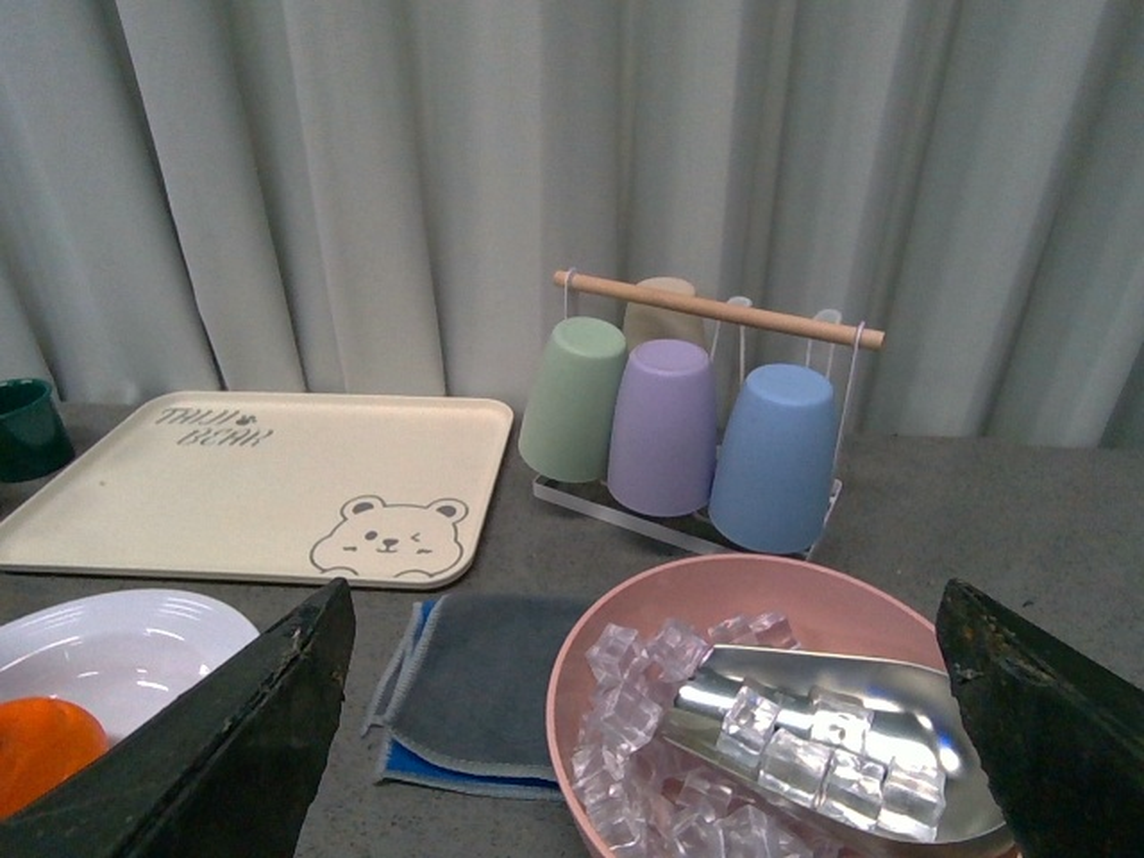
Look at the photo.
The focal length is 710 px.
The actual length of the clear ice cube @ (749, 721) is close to 3.4 cm.
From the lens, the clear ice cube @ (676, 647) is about 35.9 cm away.
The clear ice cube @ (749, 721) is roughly 2.0 cm across.
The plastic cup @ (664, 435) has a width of 6.7 cm.
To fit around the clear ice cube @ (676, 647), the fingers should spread 2.5 cm.
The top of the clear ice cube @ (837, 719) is 9.1 cm above the work surface.
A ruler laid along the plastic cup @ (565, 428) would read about 12.0 cm.
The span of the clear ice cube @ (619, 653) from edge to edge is 2.9 cm.
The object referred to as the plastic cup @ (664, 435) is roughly 12.2 cm long.
